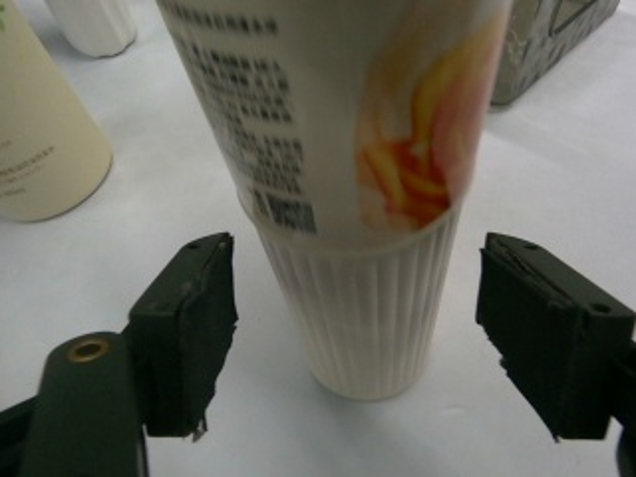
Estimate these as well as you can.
The range from the camera to the point at [68, 154] is 243 mm.
Seen from the camera, of the point at [303, 261] and the point at [527, 159] the further one is the point at [527, 159].
The z-distance from the camera to the cream bottle at pixel [366, 209] is 88 mm.
The point at [275, 219] sits 96 mm from the camera.
Checking the point at [581, 388] against the point at [396, 458], the one with less depth is the point at [581, 388].
Along the camera's viewing axis, the point at [213, 422] is 180 mm out.
The cream bottle at pixel [366, 209] lies at a distance from the point at [581, 388] of about 48 mm.
